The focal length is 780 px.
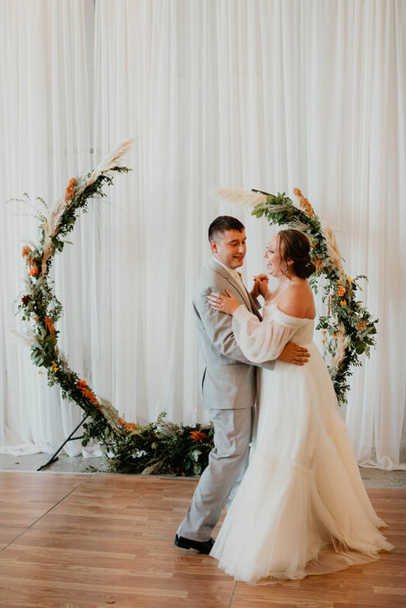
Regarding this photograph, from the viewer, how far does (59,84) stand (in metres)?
5.79

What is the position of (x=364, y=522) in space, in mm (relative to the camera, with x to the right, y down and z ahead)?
(800, 1080, 3818)

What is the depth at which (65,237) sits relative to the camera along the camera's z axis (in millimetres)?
5768

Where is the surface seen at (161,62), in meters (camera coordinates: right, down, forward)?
(-0.30, -1.74, 5.62)

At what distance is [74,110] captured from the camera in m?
5.79

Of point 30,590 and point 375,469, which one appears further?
point 375,469

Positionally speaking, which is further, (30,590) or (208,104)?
(208,104)

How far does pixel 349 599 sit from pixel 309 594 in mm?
167

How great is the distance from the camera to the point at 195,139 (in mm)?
5607

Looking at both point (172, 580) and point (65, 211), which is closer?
point (172, 580)

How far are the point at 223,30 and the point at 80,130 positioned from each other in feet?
4.15

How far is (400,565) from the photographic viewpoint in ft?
11.8

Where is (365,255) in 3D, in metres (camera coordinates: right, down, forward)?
(1.13, -0.34, 5.39)

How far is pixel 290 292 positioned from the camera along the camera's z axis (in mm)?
3668

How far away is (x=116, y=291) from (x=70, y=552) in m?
2.32

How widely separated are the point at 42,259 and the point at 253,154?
5.41 feet

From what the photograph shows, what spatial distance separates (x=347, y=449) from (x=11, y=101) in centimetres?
371

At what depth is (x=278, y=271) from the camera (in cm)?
371

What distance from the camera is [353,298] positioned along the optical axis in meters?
5.07

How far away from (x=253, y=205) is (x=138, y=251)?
1.04m

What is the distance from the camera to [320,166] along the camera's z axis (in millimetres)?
5446
